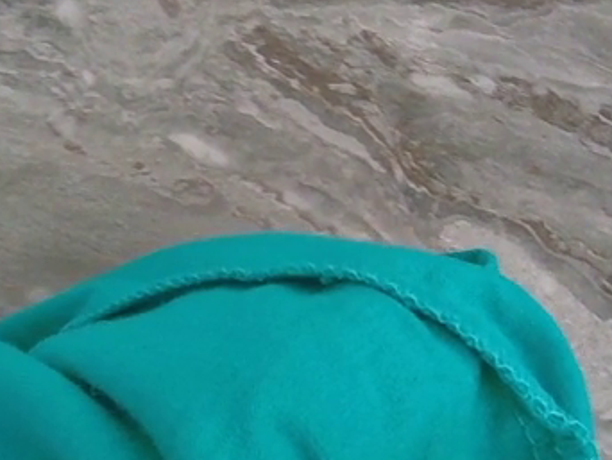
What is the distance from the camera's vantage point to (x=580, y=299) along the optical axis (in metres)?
0.386

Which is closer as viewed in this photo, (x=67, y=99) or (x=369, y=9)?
(x=67, y=99)

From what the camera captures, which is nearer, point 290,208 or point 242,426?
point 242,426

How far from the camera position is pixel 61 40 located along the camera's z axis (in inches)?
14.89

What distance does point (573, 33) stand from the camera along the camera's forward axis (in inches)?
19.32

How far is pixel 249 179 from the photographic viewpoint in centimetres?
36.7

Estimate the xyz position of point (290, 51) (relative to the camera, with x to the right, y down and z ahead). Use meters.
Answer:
(-0.009, -0.103, 0.417)

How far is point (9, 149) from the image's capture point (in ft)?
1.113

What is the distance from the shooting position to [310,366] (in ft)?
0.250

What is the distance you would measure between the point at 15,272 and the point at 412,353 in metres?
0.270

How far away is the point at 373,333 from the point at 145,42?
34.5 centimetres

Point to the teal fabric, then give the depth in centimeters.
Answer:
(274, 392), 7.2 centimeters

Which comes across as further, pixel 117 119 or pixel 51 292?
pixel 117 119

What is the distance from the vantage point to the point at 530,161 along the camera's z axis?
42.5 cm

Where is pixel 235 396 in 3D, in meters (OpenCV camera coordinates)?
(-0.007, 0.017, 0.071)

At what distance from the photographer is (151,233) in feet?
1.108

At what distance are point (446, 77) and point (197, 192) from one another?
0.585 feet
